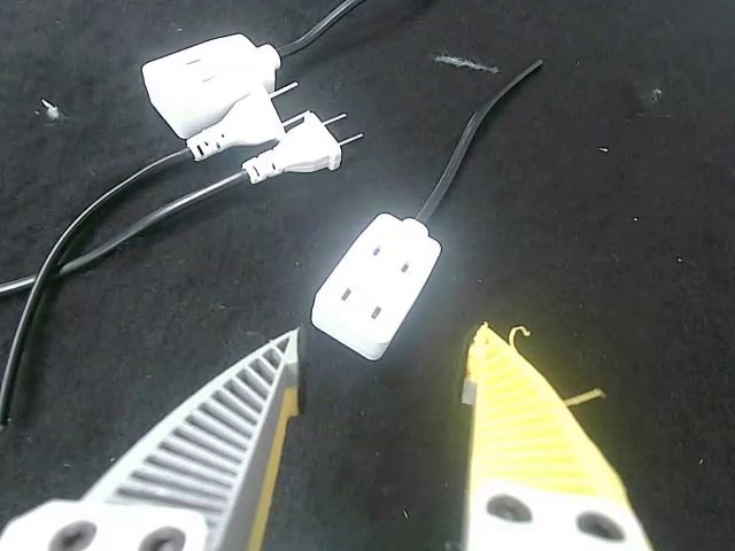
What does the white outlet socket measure across?
=> about 30 mm
